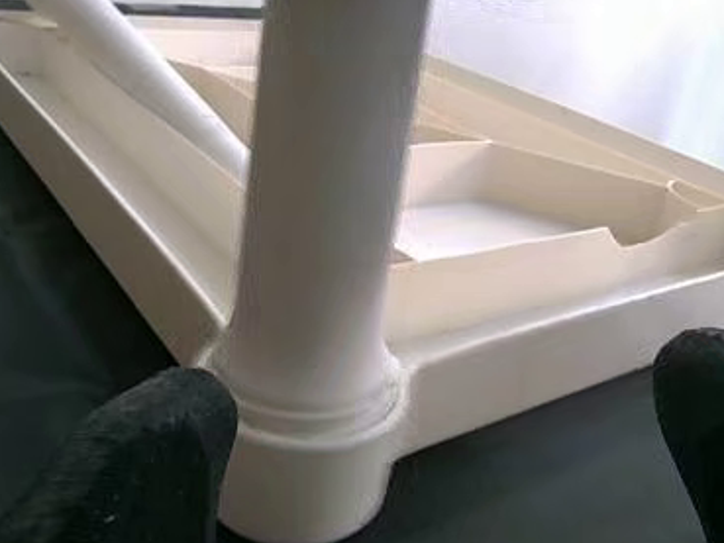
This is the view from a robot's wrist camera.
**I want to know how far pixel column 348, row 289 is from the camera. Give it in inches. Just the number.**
7.4

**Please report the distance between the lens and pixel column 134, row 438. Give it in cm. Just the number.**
7.8

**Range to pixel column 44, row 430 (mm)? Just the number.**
231

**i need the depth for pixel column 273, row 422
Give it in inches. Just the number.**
7.7

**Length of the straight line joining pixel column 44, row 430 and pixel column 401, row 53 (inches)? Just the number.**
5.9

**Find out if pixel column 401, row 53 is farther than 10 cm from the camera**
yes

